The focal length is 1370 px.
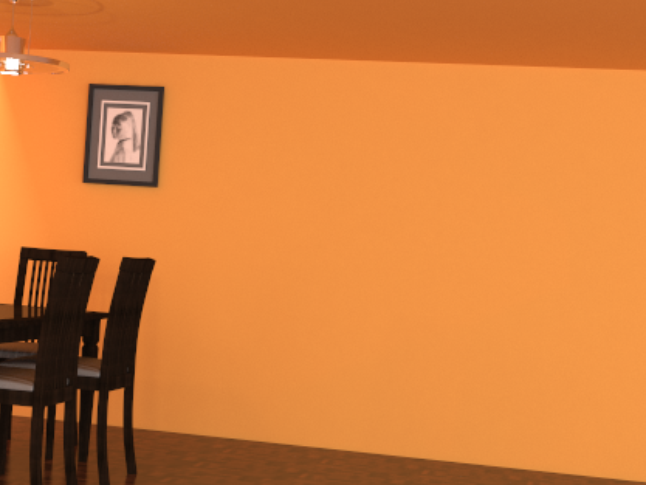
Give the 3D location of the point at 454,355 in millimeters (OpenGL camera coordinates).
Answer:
(567, -490, -5957)

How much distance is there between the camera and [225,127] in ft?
20.3

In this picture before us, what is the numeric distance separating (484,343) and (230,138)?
145 centimetres

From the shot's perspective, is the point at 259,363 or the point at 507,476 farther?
the point at 259,363

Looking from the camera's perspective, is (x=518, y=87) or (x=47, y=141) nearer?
(x=518, y=87)

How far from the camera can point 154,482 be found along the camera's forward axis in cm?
487

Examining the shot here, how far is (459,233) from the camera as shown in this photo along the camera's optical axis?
5967mm

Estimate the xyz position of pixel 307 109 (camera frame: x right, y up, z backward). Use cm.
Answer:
(-7, 59, -611)

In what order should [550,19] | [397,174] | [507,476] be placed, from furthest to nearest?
1. [397,174]
2. [507,476]
3. [550,19]

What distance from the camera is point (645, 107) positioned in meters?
5.83

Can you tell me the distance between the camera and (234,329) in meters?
6.15

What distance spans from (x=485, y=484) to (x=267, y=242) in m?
1.49

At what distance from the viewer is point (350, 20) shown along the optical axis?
5.06 metres

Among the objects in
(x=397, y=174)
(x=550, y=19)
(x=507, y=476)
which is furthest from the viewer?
(x=397, y=174)

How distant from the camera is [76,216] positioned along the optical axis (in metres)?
6.31

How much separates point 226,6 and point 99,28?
901 millimetres

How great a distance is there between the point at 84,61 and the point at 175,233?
0.91 m

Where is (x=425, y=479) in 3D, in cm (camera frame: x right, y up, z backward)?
(40, -93, -541)

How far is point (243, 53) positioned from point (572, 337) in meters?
1.88

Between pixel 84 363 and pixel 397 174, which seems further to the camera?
pixel 397 174

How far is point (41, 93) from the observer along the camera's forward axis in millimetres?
6364

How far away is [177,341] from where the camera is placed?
621 cm

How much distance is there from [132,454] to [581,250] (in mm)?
2121
